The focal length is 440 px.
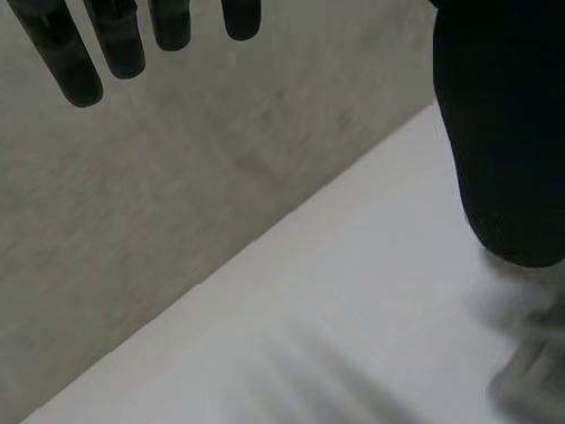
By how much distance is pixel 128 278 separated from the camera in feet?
2.098

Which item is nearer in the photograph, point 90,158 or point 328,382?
point 328,382

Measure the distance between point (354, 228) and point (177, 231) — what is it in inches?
11.03

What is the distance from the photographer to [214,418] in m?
0.361

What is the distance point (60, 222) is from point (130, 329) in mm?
188

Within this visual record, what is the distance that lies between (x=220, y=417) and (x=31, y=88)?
0.490m

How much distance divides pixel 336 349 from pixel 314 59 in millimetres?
509

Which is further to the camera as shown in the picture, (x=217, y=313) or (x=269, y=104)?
(x=269, y=104)

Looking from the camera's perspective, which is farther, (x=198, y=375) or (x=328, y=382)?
(x=198, y=375)

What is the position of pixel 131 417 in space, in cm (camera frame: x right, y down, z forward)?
(-15.2, 20.8, 43.8)

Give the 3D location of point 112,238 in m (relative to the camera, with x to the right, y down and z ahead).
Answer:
(-0.248, 0.039, 0.626)

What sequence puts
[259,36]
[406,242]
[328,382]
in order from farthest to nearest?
[259,36] → [406,242] → [328,382]

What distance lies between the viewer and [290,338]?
15.73 inches

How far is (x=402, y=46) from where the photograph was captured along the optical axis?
77.1cm

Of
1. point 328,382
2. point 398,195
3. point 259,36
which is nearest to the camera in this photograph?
point 328,382

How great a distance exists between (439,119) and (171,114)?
411 mm

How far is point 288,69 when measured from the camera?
699 millimetres

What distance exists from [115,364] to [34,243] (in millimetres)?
202

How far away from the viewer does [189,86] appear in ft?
2.117

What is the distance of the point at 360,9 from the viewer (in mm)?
735

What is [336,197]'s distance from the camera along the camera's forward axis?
65.4 centimetres

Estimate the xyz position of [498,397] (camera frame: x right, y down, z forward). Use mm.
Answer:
(115, 99, 243)

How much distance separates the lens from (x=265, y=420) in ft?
1.067
